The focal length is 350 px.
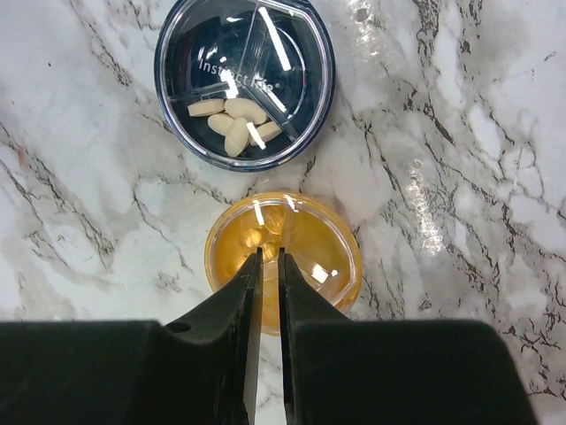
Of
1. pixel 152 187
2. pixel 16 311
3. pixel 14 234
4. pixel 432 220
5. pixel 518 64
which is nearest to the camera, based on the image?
pixel 518 64

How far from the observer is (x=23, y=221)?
206 mm

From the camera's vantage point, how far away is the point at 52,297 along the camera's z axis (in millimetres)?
222

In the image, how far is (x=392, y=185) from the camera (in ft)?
0.52

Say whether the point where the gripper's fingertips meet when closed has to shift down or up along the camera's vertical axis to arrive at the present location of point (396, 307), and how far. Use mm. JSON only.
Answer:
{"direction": "down", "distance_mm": 28}

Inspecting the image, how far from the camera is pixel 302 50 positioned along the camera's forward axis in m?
0.13

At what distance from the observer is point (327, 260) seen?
16.5 cm

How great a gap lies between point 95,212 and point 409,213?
168 mm

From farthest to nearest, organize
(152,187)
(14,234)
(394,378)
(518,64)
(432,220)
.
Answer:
1. (14,234)
2. (152,187)
3. (432,220)
4. (518,64)
5. (394,378)

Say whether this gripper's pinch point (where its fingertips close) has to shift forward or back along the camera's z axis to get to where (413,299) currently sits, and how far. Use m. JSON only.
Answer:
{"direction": "forward", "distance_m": 0.026}

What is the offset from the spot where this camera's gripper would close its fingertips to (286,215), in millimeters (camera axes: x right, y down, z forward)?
(6, -19, 12)

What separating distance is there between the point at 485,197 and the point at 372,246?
0.177 feet

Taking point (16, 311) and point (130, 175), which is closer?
point (130, 175)

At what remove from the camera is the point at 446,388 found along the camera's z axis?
0.03 meters

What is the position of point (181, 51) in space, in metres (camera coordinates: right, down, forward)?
(-0.042, -0.066, 0.140)

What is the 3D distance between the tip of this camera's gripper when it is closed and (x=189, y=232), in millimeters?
59

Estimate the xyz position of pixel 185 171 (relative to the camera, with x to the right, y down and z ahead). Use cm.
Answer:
(-5.0, -2.2, 17.5)

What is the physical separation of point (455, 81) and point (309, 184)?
0.243 feet

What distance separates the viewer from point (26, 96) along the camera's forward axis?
17.8 cm

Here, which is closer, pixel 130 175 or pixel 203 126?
pixel 203 126

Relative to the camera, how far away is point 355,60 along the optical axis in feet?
0.47

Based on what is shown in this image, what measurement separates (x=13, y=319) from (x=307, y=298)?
244 millimetres

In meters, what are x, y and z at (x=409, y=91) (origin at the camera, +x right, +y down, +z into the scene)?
(0.052, -0.051, 0.144)

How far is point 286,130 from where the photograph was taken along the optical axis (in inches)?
5.66

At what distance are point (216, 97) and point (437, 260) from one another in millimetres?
126

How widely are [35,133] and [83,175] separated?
3.3 centimetres
